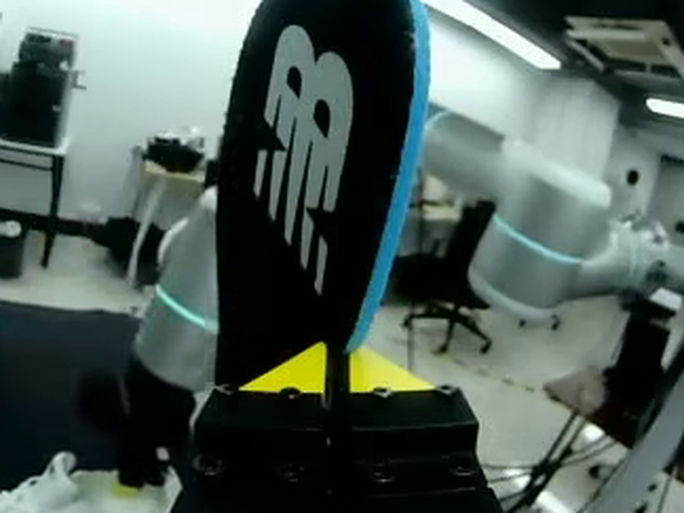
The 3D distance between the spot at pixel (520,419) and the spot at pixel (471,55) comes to 3329 mm.
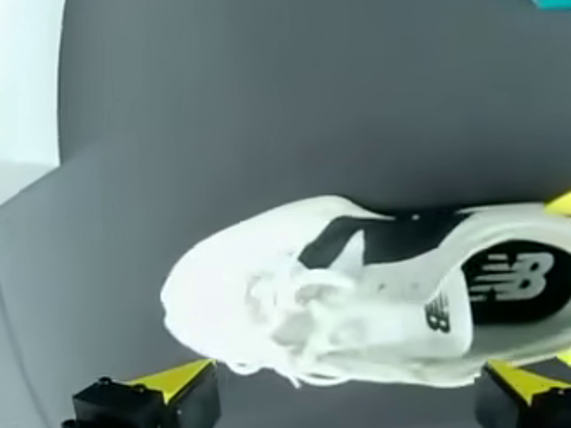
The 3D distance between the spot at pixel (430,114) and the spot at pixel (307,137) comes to 89 mm.
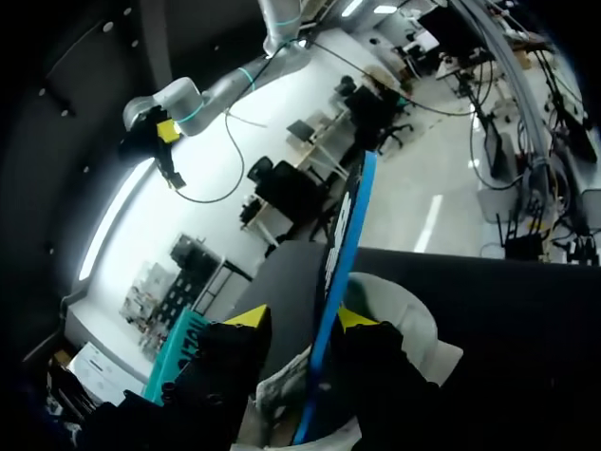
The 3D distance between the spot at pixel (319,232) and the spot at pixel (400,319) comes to 2311 mm.
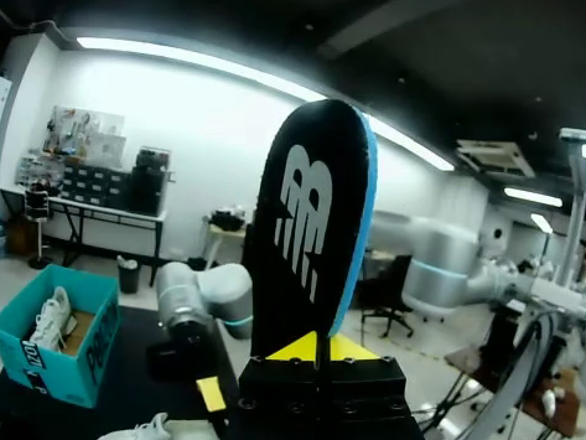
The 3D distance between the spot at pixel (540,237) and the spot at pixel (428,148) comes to 4533 mm.
